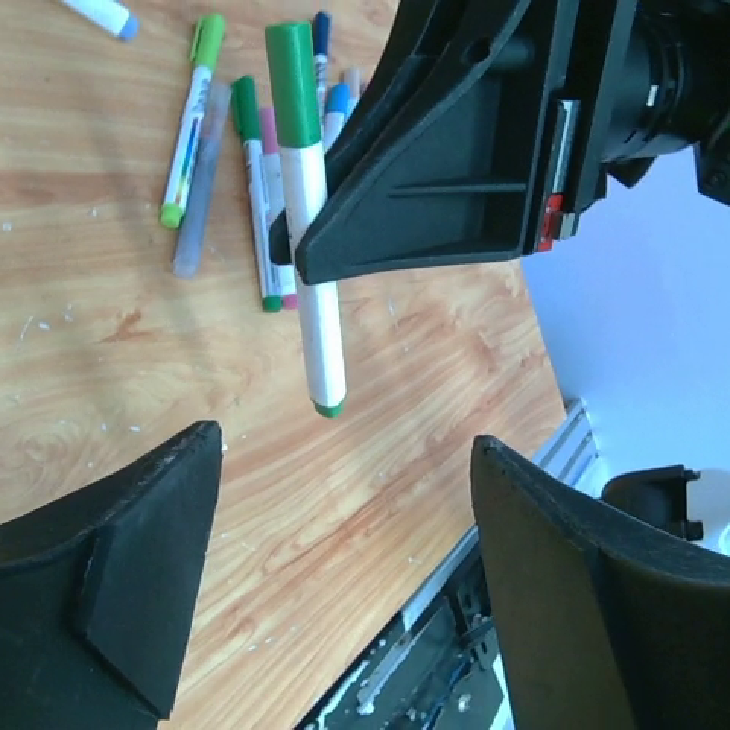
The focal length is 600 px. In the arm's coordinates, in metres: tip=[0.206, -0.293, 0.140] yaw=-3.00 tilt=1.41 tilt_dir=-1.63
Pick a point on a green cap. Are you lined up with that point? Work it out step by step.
Green cap: at (288, 38)
Going straight down, the gripper lands at: (84, 508)
Offset right in the picture: about -0.043 m (as if seen from straight overhead; perspective puts the point's pixel right of the landing spot)
Offset up in the picture: about 0.093 m
Picture right, in the arm's axes = (cos(yaw), sin(yaw)) = (cos(-3.00), sin(-3.00)) = (-0.990, -0.141)
Picture up, in the arm's axes = (-sin(yaw), cos(yaw)) = (0.141, -0.990)
Move = offset right * picture right + offset up * picture up = -0.043 * (-0.990, -0.141) + 0.093 * (0.141, -0.990) = (0.056, -0.086) m
Target = tip + move = (0.206, -0.293) + (0.056, -0.086) = (0.262, -0.379) m
Distance to move = sqrt(0.056^2 + (-0.086)^2) = 0.103 m
Lined up (within 0.02 m)? 0.103 >= 0.02, so no
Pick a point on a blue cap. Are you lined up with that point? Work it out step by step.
Blue cap: at (339, 98)
Going straight down, the gripper lands at: (84, 508)
Offset right in the picture: about 0.109 m
Offset up in the picture: about 0.306 m
Picture right, in the arm's axes = (cos(yaw), sin(yaw)) = (cos(-3.00), sin(-3.00)) = (-0.990, -0.141)
Picture up, in the arm's axes = (-sin(yaw), cos(yaw)) = (0.141, -0.990)
Move = offset right * picture right + offset up * picture up = 0.109 * (-0.990, -0.141) + 0.306 * (0.141, -0.990) = (-0.065, -0.318) m
Target = tip + move = (0.206, -0.293) + (-0.065, -0.318) = (0.141, -0.611) m
Distance to move = sqrt((-0.065)^2 + (-0.318)^2) = 0.325 m
Lined up (within 0.02 m)? 0.325 >= 0.02, so no
